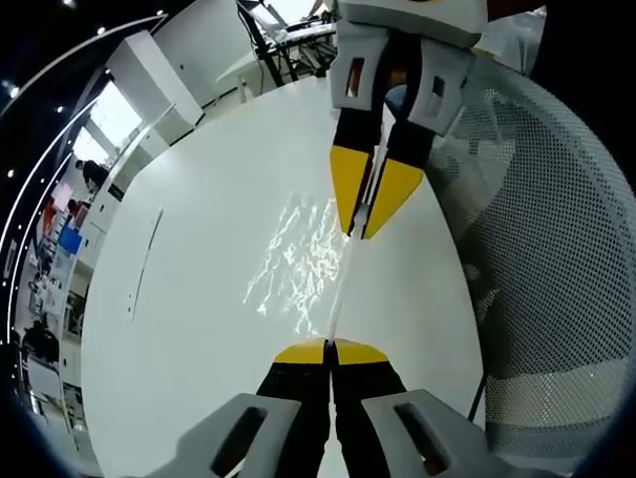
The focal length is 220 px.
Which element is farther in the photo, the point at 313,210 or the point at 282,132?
the point at 282,132

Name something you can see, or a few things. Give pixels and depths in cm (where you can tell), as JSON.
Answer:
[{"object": "white bench", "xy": [194, 298], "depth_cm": 29.9}, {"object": "mesh chair", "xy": [551, 288]}, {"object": "clear zip bag", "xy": [304, 262]}]

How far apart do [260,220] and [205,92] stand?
16.182 ft

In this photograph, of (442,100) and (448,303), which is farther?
(448,303)

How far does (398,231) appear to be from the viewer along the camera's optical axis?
0.797 ft

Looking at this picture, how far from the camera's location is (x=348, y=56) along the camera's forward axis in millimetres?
94

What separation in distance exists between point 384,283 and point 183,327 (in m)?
0.301

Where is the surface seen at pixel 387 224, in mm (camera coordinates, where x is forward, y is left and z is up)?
(252, -82, 17)

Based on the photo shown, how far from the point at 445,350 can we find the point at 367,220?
0.152 metres

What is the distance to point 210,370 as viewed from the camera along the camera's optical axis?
0.232 meters

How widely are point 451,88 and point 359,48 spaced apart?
0.057 metres

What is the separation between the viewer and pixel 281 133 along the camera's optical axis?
0.439 meters

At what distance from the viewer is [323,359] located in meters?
0.084

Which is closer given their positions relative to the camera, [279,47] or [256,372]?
[256,372]

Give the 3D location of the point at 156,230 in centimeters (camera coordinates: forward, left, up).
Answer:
(45.0, 40.4, 1.9)

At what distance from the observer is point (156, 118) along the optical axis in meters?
2.731

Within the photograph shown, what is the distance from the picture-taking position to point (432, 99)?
91 mm

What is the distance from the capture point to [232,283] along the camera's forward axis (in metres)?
0.287
